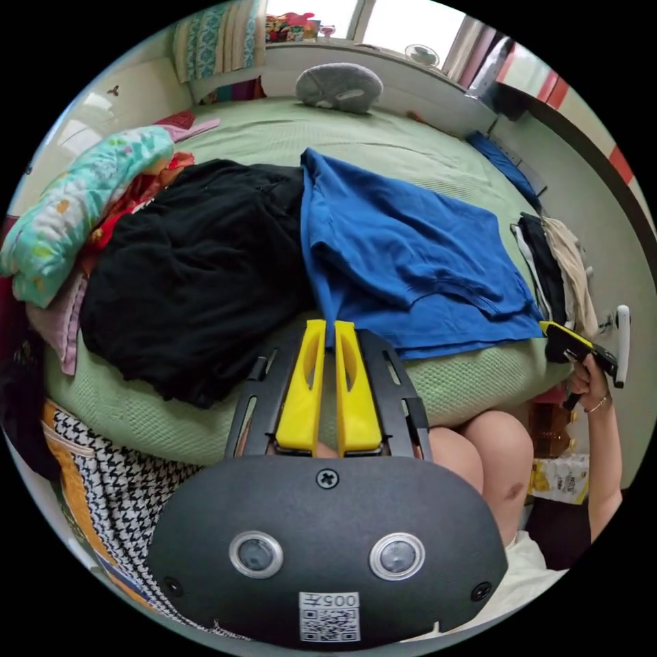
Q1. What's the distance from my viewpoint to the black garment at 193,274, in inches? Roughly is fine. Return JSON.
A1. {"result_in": 8}

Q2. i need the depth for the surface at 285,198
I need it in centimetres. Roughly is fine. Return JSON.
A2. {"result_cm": 25}

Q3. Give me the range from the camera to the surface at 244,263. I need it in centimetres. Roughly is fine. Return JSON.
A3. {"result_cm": 22}

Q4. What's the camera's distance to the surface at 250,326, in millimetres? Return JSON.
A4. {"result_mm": 213}

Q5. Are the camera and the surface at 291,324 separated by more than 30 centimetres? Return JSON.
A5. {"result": false}

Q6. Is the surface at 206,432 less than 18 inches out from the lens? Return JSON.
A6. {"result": true}

